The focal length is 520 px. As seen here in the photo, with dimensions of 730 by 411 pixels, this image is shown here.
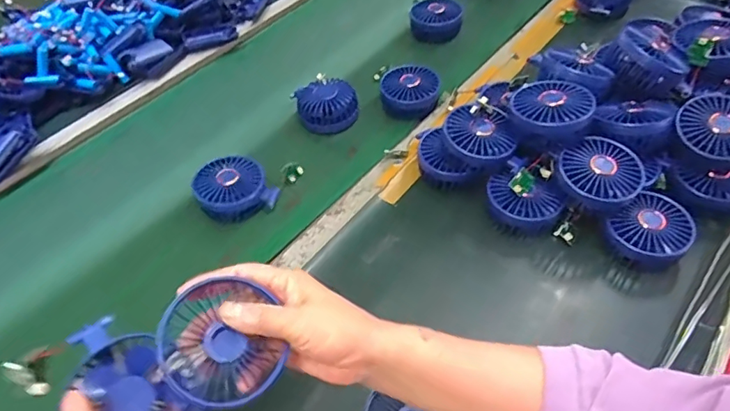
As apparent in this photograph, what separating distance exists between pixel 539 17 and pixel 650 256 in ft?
1.668

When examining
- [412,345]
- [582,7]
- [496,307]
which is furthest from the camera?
[582,7]

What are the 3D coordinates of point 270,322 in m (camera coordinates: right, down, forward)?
(-0.065, 0.081, 0.361)

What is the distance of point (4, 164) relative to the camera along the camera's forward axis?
0.715 meters

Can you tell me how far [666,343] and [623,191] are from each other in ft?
0.511

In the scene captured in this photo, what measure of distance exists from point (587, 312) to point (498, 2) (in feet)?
2.214

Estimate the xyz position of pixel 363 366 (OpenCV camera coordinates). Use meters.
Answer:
(-0.001, 0.115, 0.374)

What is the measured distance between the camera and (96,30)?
0.835 metres

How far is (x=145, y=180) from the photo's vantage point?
2.733ft

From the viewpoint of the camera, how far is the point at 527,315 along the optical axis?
56.8 cm

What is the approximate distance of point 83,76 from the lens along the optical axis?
80.7cm

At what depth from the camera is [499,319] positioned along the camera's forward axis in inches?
22.42

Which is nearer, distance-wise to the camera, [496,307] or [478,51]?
[496,307]

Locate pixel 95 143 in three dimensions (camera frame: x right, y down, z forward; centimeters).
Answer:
(-40.3, -9.3, 78.0)

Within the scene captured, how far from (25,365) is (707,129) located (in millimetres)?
684

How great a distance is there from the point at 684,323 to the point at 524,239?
0.583 ft

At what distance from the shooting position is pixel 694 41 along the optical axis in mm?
602

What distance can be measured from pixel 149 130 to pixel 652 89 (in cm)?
71.6

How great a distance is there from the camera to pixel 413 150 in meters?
0.669

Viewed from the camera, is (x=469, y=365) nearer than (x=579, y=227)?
Yes

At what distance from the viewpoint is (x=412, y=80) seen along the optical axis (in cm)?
74.6

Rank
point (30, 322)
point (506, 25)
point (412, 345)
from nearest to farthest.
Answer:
point (412, 345), point (30, 322), point (506, 25)
